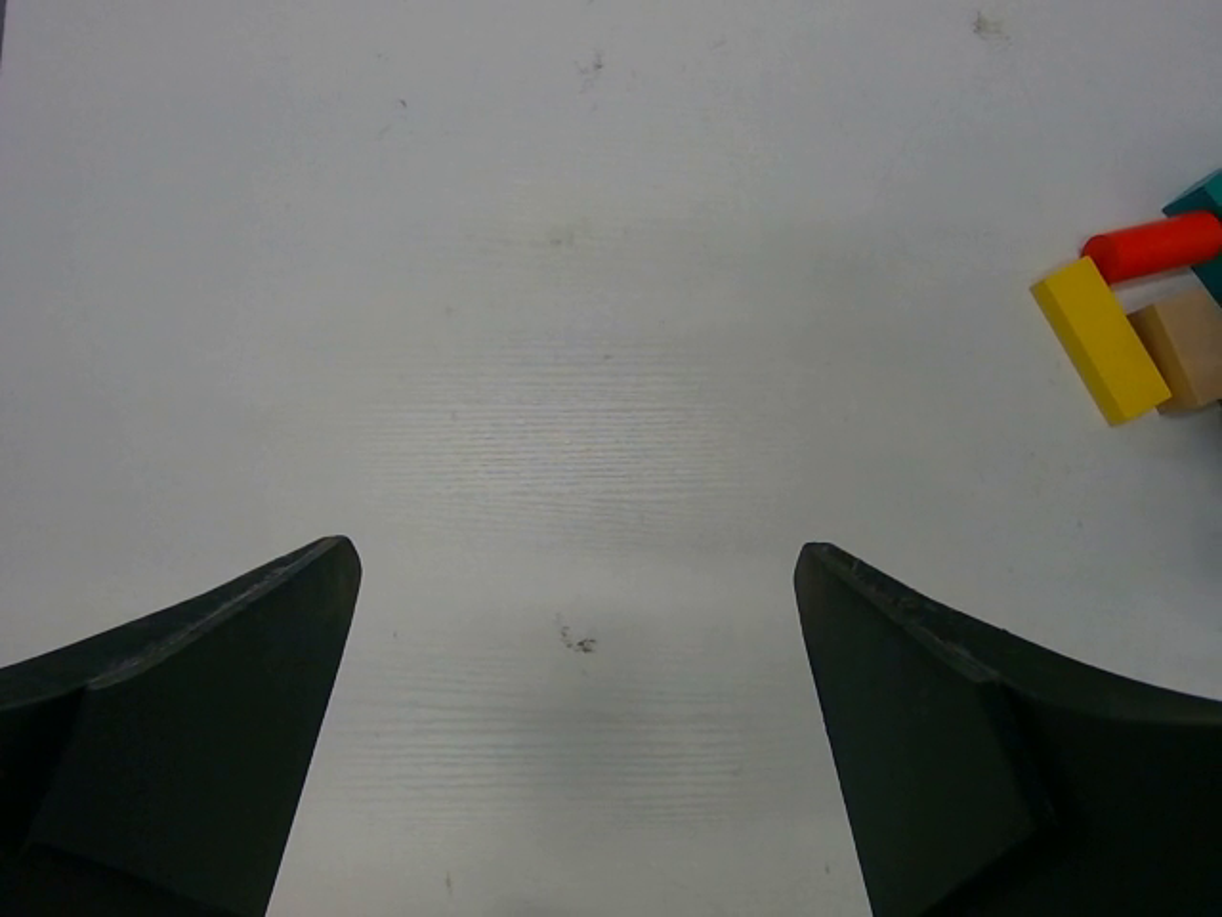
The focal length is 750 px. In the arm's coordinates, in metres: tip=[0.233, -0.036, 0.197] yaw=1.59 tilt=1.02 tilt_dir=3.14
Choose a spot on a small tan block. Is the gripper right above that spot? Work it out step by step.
Small tan block: at (1177, 329)
Spot straight below the gripper: (577, 564)
Error right in the image: about 0.263 m
Error up in the image: about 0.103 m
Image right, in the arm's axes = (cos(yaw), sin(yaw)) = (cos(1.59), sin(1.59)) = (-0.019, 1.000)
Image up, in the arm's axes = (-sin(yaw), cos(yaw)) = (-1.000, -0.019)
Move = error right * image right + error up * image up = 0.263 * (-0.019, 1.000) + 0.103 * (-1.000, -0.019) = (-0.108, 0.261) m
Target = tip + move = (0.233, -0.036) + (-0.108, 0.261) = (0.125, 0.225) m
Distance to move = sqrt((-0.108)^2 + 0.261^2) = 0.282 m
Lined up (within 0.02 m)? 0.282 >= 0.02, so no
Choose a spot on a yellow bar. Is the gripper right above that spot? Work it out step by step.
Yellow bar: at (1075, 297)
Spot straight below the gripper: (577, 564)
Error right in the image: about 0.226 m
Error up in the image: about 0.122 m
Image right, in the arm's axes = (cos(yaw), sin(yaw)) = (cos(1.59), sin(1.59)) = (-0.019, 1.000)
Image up, in the arm's axes = (-sin(yaw), cos(yaw)) = (-1.000, -0.019)
Move = error right * image right + error up * image up = 0.226 * (-0.019, 1.000) + 0.122 * (-1.000, -0.019) = (-0.126, 0.224) m
Target = tip + move = (0.233, -0.036) + (-0.126, 0.224) = (0.107, 0.188) m
Distance to move = sqrt((-0.126)^2 + 0.224^2) = 0.257 m
Lined up (within 0.02 m)? 0.257 >= 0.02, so no
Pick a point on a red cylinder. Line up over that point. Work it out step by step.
Red cylinder: at (1186, 239)
Spot straight below the gripper: (577, 564)
Error right in the image: about 0.271 m
Error up in the image: about 0.145 m
Image right, in the arm's axes = (cos(yaw), sin(yaw)) = (cos(1.59), sin(1.59)) = (-0.019, 1.000)
Image up, in the arm's axes = (-sin(yaw), cos(yaw)) = (-1.000, -0.019)
Move = error right * image right + error up * image up = 0.271 * (-0.019, 1.000) + 0.145 * (-1.000, -0.019) = (-0.150, 0.268) m
Target = tip + move = (0.233, -0.036) + (-0.150, 0.268) = (0.083, 0.232) m
Distance to move = sqrt((-0.150)^2 + 0.268^2) = 0.307 m
Lined up to begin with (within 0.02 m)? 0.307 >= 0.02, so no
